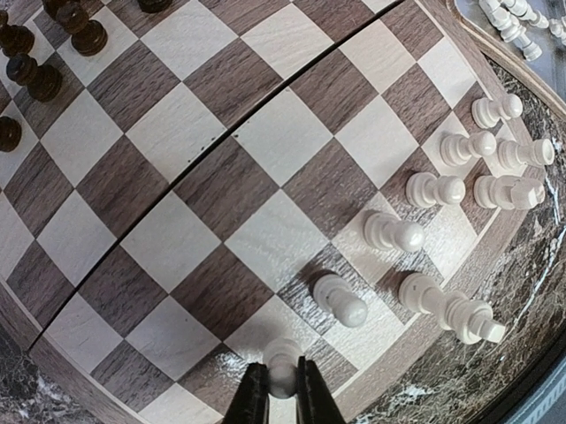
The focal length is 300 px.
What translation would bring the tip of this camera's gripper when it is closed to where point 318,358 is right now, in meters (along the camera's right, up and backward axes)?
(0.017, -0.011, -0.033)

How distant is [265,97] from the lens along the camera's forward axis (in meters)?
0.115

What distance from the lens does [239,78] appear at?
11.2cm

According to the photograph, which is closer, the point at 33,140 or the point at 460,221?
the point at 33,140

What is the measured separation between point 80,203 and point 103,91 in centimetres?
4.7

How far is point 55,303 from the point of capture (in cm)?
10.5

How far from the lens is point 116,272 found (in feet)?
0.358

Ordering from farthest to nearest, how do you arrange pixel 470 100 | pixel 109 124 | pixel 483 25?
pixel 483 25 > pixel 470 100 > pixel 109 124

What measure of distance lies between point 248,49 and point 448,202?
100 mm

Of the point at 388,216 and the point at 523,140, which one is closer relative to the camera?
the point at 388,216

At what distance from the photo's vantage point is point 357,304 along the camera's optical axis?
0.101 metres

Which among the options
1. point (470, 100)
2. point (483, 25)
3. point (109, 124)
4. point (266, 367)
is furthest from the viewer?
point (483, 25)

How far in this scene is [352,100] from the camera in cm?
12.0

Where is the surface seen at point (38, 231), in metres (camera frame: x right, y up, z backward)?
(-0.102, -0.008, -0.103)

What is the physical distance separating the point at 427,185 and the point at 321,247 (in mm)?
52

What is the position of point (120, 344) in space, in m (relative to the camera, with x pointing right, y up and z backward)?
(-0.067, -0.057, -0.111)

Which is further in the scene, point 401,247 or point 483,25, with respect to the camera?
point 483,25

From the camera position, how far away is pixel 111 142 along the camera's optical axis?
0.106 meters

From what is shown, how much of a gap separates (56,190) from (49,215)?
0.011 meters

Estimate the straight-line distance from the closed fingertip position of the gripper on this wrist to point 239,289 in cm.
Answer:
3.8

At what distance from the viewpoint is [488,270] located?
0.455 feet

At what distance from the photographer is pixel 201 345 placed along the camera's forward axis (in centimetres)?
11.6

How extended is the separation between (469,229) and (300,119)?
10.2cm

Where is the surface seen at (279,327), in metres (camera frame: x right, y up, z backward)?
(0.002, -0.048, -0.121)

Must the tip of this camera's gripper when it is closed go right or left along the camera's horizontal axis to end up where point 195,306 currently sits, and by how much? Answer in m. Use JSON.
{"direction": "left", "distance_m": 0.035}

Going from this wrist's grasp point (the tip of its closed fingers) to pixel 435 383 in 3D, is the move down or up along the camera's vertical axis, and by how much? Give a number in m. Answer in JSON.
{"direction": "down", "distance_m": 0.064}

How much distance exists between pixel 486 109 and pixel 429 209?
62 millimetres
